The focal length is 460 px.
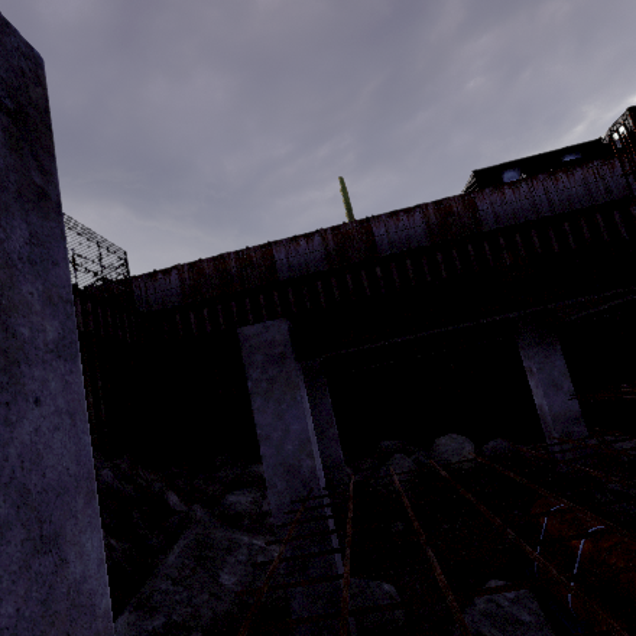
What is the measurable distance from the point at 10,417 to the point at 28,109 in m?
0.77

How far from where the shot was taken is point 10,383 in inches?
33.0

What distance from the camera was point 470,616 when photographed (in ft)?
20.7

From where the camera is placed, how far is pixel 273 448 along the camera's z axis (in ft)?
17.5

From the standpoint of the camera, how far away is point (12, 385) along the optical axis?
0.84m

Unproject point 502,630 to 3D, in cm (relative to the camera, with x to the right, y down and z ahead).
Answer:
(229, 394, 597)

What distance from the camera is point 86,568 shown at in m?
0.93

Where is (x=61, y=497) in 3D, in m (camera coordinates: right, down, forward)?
(-0.53, 0.37, 0.91)

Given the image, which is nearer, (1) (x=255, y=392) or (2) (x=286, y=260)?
(1) (x=255, y=392)

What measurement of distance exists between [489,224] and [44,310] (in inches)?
734

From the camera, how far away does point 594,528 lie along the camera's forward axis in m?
6.80

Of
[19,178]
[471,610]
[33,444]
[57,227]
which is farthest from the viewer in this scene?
[471,610]

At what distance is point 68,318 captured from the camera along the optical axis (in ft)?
3.52

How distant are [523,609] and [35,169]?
7498mm

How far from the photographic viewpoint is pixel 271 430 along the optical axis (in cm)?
536

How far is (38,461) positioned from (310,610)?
5.08m

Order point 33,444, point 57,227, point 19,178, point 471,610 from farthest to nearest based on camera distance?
point 471,610
point 57,227
point 19,178
point 33,444

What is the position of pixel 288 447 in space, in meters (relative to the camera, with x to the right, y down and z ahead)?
(-0.37, 1.49, 5.31)

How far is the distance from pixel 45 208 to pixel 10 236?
6.9 inches

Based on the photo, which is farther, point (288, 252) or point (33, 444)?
point (288, 252)

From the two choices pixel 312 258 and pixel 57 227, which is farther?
pixel 312 258

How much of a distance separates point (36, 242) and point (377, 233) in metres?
17.7

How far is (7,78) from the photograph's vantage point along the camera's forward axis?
1046 mm
